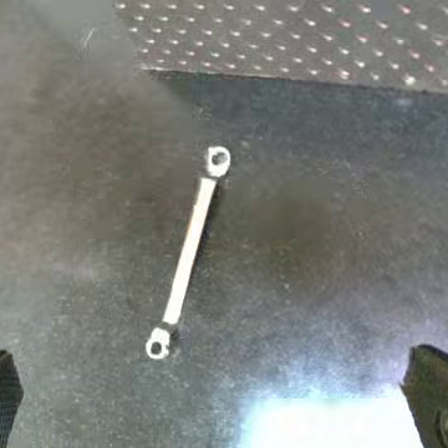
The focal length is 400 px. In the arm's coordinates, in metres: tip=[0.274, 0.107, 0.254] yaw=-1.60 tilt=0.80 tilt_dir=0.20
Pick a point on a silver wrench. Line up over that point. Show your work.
Silver wrench: at (188, 254)
Going straight down, the gripper lands at: (289, 363)
Offset right in the picture ≈ -0.089 m
Offset up in the picture ≈ 0.091 m
Picture right, in the arm's axes = (cos(yaw), sin(yaw)) = (cos(-1.60), sin(-1.60)) = (-0.029, -1.000)
Picture up, in the arm's axes = (-sin(yaw), cos(yaw)) = (1.000, -0.029)
Move = offset right × picture right + offset up × picture up = -0.089 × (-0.029, -1.000) + 0.091 × (1.000, -0.029) = (0.094, 0.086) m
Target = tip + move = (0.274, 0.107) + (0.094, 0.086) = (0.368, 0.193) m
Distance to move = √(0.094² + 0.086²) = 0.127 m
Lined up to begin with (within 0.02 m)? 0.127 ≥ 0.02, so no
